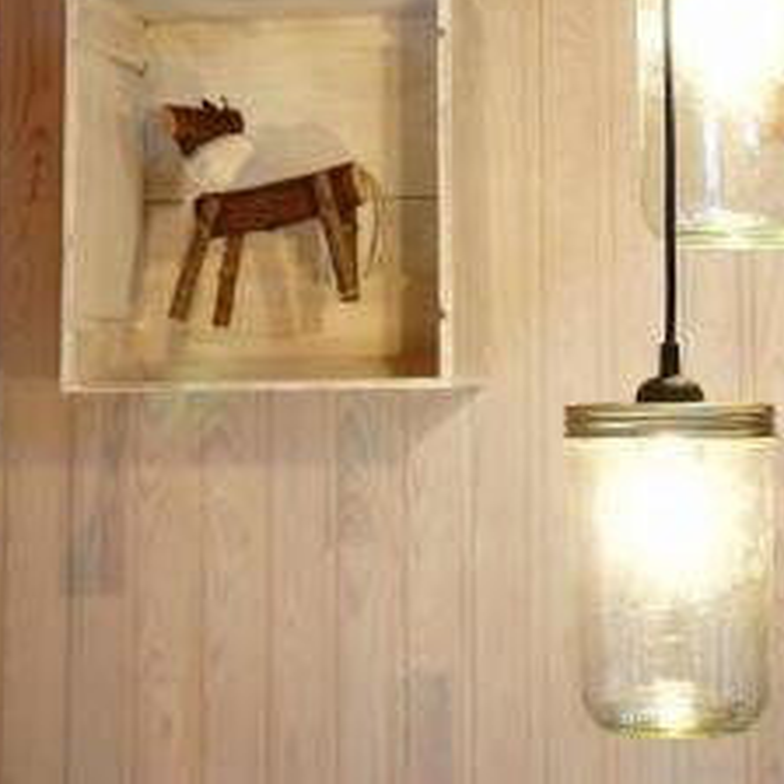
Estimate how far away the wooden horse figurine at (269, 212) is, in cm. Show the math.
Edge pixels: (225, 101), (225, 327)
True size ~ 30.0 cm
Apparent size = 327 - 101 = 226 px
Focal length ~ 2100 px
Distance from the camera = focal length * true size / apparent size = 2100 * 30.0 / 226 = 278.8 cm
